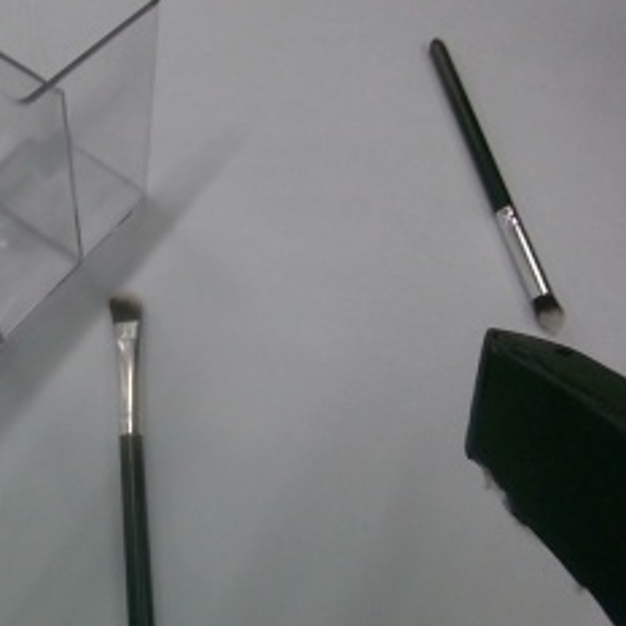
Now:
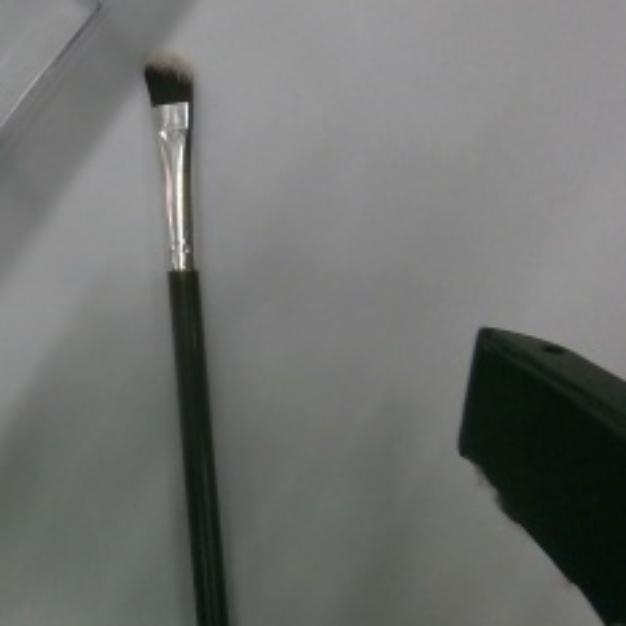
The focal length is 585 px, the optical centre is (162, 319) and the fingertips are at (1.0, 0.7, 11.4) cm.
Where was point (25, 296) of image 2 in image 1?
[10, 455]
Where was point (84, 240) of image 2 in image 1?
[58, 413]
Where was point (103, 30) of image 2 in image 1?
[82, 277]
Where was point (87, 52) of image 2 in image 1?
[69, 291]
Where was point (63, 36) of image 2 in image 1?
[53, 280]
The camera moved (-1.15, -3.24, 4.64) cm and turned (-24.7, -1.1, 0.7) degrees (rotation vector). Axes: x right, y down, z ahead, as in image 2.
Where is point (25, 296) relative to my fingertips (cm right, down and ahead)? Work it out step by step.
In image 1: (10, 455)
Lens distortion: small
Corrected for the turn = (10, 455) rotated by (24.7, 1.1, -0.7) degrees = (23, 201)
Parallax in y = 201 - 296 = -95 px
Pixels from centre = 201 - 319 = -118 px
Depth = (focal length · move down - pixels from centre · move ahead) / parallax = (585 · (-3.24) - (-118) · 4.64) / (-95) = (-1895.4 - (-547.52)) / (-95) = -1347.88 / (-95) = 14.2 cm
Right of the camera = (x - centre x) · depth / focal length = (25 - 162) · 14.2 / 585 = -3.3 cm
Down from the camera = (y - centre y) · depth / focal length = (296 - 319) · 14.2 / 585 = -0.6 cm
From the fingertips = (right, down, depth) - fingertips = (-3.3, -0.6, 14.2) - (1.0, 0.7, 11.4) = (-4.3, -1.3, 2.8) cm
Would closing now pinch that exact spot? no
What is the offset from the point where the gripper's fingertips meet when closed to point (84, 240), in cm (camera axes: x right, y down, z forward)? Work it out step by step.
In image 1: (58, 413)
Lens distortion: small
Corrected for the turn = (58, 413) rotated by (24.7, 1.1, -0.7) degrees = (67, 157)
Parallax in y = 157 - 240 = -83 px
Pixels from centre = 157 - 319 = -162 px
Depth = (focal length · move down - pixels from centre · move ahead) / parallax = (585 · (-3.24) - (-162) · 4.64) / (-83) = (-1895.4 - (-751.68)) / (-83) = -1143.72 / (-83) = 13.8 cm
Right of the camera = (x - centre x) · depth / focal length = (84 - 162) · 13.8 / 585 = -1.8 cm
Down from the camera = (y - centre y) · depth / focal length = (240 - 319) · 13.8 / 585 = -1.9 cm
From the fingertips = (right, down, depth) - fingertips = (-1.8, -1.9, 13.8) - (1.0, 0.7, 11.4) = (-2.8, -2.6, 2.4) cm
Would closing now pinch that exact spot? no
